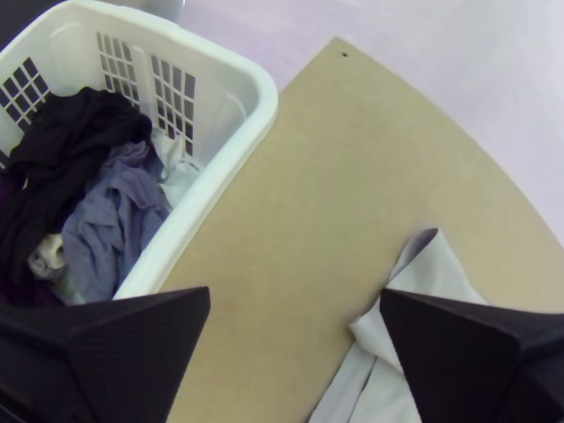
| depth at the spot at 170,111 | 36cm |
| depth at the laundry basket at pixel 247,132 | 23cm |
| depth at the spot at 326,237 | 23cm |
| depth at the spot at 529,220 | 31cm |
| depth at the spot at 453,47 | 33cm |
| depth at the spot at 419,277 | 23cm |
